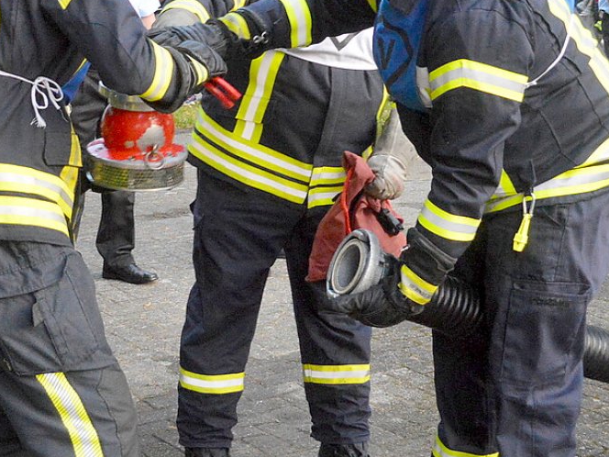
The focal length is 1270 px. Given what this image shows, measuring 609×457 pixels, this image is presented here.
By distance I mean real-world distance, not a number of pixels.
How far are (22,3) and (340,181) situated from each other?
148 cm

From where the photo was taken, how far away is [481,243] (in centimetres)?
369

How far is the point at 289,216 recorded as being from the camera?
4221 millimetres

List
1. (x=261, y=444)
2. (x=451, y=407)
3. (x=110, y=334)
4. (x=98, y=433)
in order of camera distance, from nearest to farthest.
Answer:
1. (x=98, y=433)
2. (x=451, y=407)
3. (x=261, y=444)
4. (x=110, y=334)

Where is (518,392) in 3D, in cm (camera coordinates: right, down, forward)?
(58, 44, 354)

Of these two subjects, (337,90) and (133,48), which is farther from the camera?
(337,90)

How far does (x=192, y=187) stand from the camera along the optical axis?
32.4 ft

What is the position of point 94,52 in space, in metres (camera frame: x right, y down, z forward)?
(-0.51, -0.42, 3.01)

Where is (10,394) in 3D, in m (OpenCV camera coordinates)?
(-0.70, 0.39, 3.04)

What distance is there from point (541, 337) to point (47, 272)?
53.7 inches

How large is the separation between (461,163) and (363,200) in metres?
0.68

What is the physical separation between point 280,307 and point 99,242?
1.19m

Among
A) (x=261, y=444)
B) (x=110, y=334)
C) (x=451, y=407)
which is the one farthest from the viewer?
(x=110, y=334)

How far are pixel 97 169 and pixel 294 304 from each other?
0.91m

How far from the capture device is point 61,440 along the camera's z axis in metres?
3.01

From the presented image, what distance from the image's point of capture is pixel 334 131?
4.15 m

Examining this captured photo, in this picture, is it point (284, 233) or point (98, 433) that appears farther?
point (284, 233)

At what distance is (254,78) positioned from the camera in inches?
165

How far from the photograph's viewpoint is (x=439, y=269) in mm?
3314

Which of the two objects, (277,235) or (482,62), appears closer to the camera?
(482,62)

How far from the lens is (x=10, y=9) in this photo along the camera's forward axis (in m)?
3.00

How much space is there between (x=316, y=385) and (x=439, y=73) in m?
1.49

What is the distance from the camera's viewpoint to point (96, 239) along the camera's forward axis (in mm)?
7326
